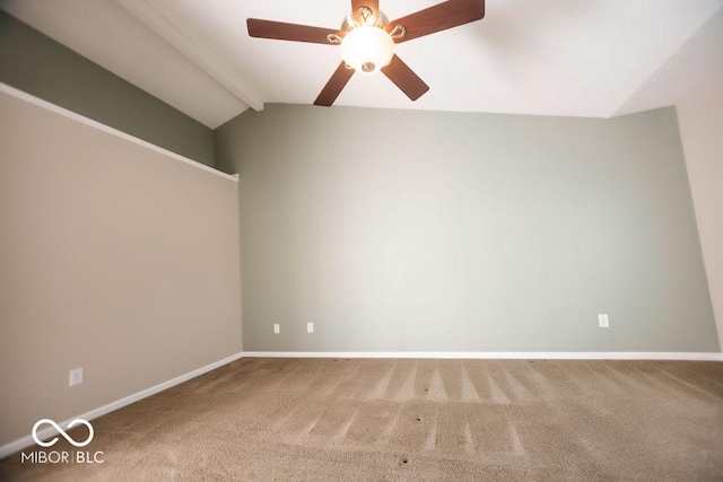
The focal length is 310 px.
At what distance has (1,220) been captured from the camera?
173 cm

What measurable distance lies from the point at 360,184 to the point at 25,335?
2.88 m

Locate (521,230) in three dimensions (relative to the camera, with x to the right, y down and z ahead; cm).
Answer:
(165, -11, 322)

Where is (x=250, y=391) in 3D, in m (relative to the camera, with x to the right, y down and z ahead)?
(-0.89, 1.20, 2.49)

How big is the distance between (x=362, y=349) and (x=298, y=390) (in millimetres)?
1041

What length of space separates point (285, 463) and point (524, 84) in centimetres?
332

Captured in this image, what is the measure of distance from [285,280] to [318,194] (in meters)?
1.07

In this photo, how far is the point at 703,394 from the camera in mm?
2041

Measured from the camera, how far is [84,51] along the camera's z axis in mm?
2635

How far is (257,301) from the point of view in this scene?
366 cm

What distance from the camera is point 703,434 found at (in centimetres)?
155

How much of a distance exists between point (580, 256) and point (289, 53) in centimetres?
339

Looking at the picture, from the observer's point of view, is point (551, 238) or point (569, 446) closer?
point (569, 446)

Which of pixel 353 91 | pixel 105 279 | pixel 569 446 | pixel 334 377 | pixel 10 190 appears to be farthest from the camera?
pixel 353 91

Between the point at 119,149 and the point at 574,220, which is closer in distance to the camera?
the point at 119,149

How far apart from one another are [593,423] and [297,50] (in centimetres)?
343

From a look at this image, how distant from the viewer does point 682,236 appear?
2910 millimetres

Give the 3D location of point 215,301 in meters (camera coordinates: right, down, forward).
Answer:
(-1.57, 0.65, 3.33)

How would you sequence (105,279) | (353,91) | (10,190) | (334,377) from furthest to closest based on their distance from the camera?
(353,91)
(334,377)
(105,279)
(10,190)

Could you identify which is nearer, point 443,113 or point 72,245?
point 72,245

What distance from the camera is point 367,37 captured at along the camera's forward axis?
5.00 ft

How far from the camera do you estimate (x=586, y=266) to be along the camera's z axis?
307 centimetres

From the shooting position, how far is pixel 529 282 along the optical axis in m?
3.15
